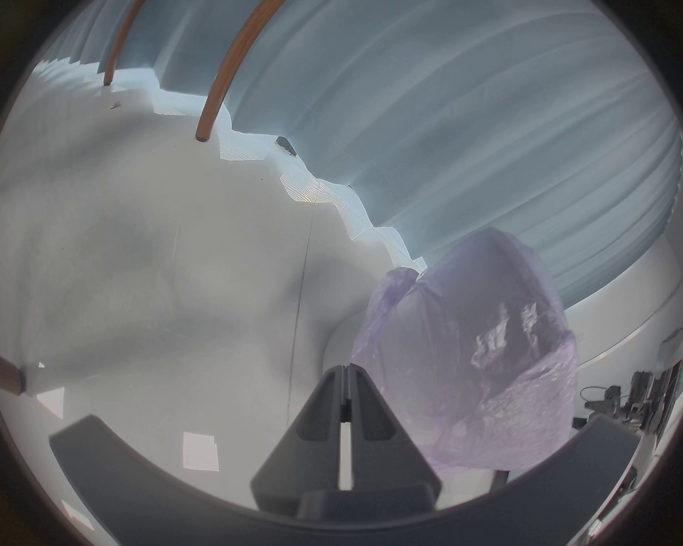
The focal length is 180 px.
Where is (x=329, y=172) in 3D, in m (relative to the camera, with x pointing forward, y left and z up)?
(0.370, 0.025, 0.223)

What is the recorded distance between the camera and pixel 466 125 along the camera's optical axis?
0.992 ft

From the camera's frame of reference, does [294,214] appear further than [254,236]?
Yes

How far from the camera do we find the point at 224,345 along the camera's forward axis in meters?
0.164

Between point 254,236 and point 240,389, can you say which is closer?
point 240,389

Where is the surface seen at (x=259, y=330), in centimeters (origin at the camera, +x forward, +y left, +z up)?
(19.8, 9.5, -6.5)

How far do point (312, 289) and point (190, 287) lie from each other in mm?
167

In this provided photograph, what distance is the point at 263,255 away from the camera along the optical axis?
245 mm

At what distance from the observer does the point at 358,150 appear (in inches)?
13.47

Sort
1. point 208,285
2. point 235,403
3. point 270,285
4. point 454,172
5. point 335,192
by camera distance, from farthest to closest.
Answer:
point 335,192
point 454,172
point 270,285
point 208,285
point 235,403

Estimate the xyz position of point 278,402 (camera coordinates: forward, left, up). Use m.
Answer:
(0.175, 0.071, -0.144)

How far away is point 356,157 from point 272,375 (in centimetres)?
42.2

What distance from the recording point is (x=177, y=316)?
14.2 cm

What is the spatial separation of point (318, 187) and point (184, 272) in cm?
36.2

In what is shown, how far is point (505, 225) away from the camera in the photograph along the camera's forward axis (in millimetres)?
432

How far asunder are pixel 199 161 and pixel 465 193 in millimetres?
614

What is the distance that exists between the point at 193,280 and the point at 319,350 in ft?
0.592

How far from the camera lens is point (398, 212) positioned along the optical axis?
0.447m

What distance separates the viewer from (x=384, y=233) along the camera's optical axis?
0.597 metres

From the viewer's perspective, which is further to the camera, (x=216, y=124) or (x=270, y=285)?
(x=216, y=124)

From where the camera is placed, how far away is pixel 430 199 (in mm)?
454

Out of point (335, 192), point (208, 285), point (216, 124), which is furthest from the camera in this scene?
point (335, 192)

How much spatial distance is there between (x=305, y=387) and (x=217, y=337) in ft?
0.395
